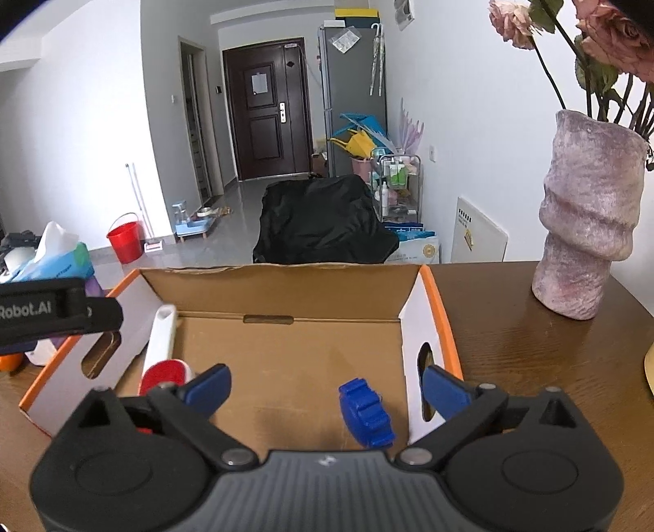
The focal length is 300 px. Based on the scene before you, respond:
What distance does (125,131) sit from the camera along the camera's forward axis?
1.887 metres

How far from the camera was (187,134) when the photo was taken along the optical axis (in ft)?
8.774

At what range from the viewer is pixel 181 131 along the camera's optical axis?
2.538 m

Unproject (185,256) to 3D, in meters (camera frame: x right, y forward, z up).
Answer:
(-1.171, 2.297, 0.320)

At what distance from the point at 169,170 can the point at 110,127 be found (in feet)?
2.508

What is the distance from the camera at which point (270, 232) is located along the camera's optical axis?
1267mm

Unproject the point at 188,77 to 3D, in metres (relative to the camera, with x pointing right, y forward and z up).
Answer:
(-1.644, 2.615, 2.558)

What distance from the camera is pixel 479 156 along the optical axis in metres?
0.990

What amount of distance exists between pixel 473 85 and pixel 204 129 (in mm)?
3450

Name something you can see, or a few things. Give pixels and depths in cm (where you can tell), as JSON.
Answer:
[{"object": "brush", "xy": [162, 352], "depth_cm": 27.1}, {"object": "ribbed blue bottle cap", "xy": [366, 411]}]

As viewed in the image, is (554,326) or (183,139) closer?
(554,326)

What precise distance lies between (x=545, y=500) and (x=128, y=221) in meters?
3.096

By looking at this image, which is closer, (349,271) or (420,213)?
(349,271)

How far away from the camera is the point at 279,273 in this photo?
0.998 ft

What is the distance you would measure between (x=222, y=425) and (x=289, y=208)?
1.212 meters

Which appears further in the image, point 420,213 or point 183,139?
point 183,139

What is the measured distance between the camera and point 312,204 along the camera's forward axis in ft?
4.385

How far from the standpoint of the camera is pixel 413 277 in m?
0.290
